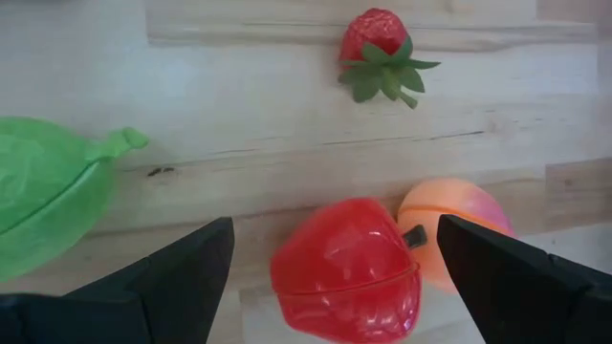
the red pepper located at (346, 269) L-R distance from jaws:
right 0.3 cm
vertical error from the gripper axis to the red pepper located at (346, 269), wrist view:
down 1.2 cm
the red pepper located at (346, 269) z-depth:
10.6 cm
